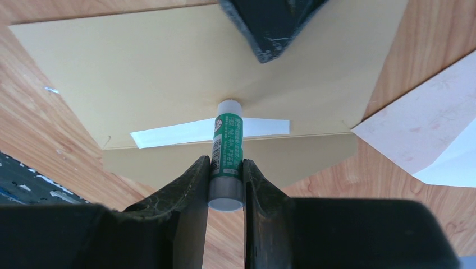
The range from the camera to the glue stick is 13 cm.
The glue stick measures 2 cm across.
